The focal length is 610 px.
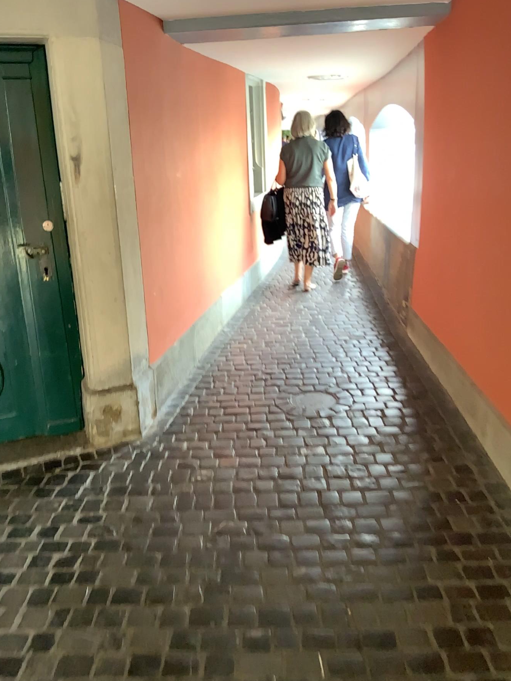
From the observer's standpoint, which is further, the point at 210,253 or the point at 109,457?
the point at 210,253

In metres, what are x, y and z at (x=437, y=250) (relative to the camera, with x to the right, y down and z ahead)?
(1.10, -0.54, 3.72)

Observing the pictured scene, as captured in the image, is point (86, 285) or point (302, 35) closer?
point (86, 285)

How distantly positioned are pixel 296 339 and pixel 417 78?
223 centimetres

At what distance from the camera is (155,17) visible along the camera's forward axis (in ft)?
10.1

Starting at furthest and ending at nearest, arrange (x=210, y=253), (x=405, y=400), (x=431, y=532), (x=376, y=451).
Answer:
(x=210, y=253) → (x=405, y=400) → (x=376, y=451) → (x=431, y=532)

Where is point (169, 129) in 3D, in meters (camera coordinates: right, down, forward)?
(-0.48, -1.19, 3.44)

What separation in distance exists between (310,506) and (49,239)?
66.8 inches

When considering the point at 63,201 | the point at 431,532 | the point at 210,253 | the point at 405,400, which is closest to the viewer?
the point at 431,532

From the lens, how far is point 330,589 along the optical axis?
81.4 inches

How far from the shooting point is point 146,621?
1964 millimetres

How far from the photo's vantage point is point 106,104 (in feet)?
8.97

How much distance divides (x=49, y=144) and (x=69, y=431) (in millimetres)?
1418

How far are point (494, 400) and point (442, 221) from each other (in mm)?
1225

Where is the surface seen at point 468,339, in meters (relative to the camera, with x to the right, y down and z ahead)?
(1.09, 0.00, 3.13)

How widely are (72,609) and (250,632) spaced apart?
60 centimetres

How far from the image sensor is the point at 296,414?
131 inches

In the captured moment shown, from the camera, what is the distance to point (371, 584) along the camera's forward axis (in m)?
2.08

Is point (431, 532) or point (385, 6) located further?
point (385, 6)

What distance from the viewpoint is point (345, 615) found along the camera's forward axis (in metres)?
1.95

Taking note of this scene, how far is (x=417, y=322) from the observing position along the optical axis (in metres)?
4.17

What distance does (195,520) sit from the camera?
2468mm

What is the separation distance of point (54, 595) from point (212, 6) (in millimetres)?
2712
